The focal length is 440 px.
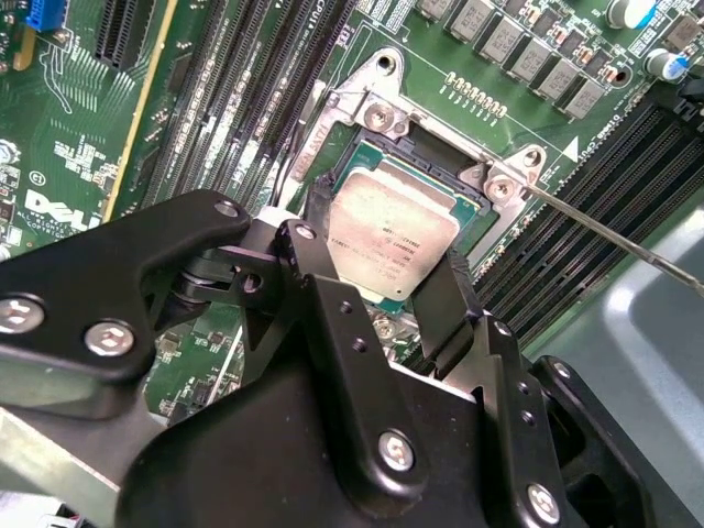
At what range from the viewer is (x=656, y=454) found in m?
0.131

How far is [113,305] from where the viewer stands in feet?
0.222

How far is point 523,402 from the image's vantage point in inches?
3.60

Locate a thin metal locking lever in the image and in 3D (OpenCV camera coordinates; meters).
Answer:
[595,224], at (0.064, -0.009, 0.113)

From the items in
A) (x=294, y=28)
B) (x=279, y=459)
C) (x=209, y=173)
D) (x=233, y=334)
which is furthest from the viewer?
(x=233, y=334)

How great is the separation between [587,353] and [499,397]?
9.8 cm

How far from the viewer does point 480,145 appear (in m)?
0.138

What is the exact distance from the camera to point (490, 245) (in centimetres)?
15.7

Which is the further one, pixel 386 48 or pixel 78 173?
pixel 78 173

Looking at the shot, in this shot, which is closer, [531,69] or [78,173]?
[531,69]

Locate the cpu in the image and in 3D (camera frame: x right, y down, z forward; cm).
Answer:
[392,237], at (1.4, -0.8, 14.7)

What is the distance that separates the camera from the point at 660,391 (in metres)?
0.139

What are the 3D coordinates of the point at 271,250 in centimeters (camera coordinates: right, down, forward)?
(-2.1, -0.3, 11.5)

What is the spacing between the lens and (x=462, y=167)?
0.464 feet

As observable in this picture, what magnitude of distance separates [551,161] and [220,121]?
106mm

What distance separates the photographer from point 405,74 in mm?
127

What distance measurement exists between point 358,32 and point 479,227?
0.075 meters

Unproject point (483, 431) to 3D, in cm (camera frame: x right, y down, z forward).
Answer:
(2.7, 3.4, 8.6)

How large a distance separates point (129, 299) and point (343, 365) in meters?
0.037
